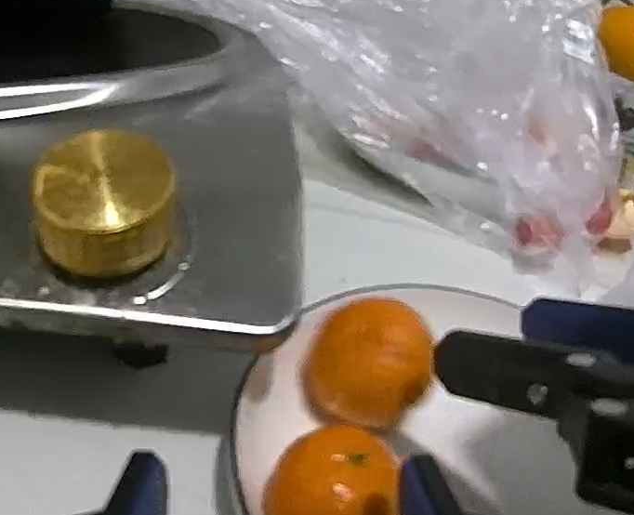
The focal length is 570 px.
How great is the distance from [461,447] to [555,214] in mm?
207

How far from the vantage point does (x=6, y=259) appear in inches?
5.64

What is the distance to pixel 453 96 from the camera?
340 mm

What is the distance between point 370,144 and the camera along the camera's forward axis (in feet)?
1.187

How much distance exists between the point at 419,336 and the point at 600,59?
1.014 ft

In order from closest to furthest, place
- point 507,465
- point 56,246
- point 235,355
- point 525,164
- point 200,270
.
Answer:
point 56,246
point 200,270
point 507,465
point 235,355
point 525,164

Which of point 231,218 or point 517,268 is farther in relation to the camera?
point 517,268

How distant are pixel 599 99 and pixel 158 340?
360 mm

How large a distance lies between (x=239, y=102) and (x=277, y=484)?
17.1 cm

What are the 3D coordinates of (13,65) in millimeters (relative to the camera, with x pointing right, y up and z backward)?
(-126, 86, -208)

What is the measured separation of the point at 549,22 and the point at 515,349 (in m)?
0.264

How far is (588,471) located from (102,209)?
0.399 ft

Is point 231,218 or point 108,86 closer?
point 231,218

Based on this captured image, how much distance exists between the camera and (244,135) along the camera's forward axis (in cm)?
21.7

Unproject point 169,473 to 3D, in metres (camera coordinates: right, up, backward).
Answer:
(-0.048, -0.070, -0.173)

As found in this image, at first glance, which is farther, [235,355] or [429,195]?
[429,195]

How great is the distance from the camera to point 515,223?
35.6cm

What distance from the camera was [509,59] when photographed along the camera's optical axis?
12.34 inches

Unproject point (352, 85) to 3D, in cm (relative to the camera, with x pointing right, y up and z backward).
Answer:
(2.3, 10.9, -35.0)

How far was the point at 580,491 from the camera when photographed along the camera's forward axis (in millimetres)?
91

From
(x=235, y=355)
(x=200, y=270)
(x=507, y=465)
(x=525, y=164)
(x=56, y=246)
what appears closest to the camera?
(x=56, y=246)

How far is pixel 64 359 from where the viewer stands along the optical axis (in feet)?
0.669

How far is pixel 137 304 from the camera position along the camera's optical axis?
0.144 m
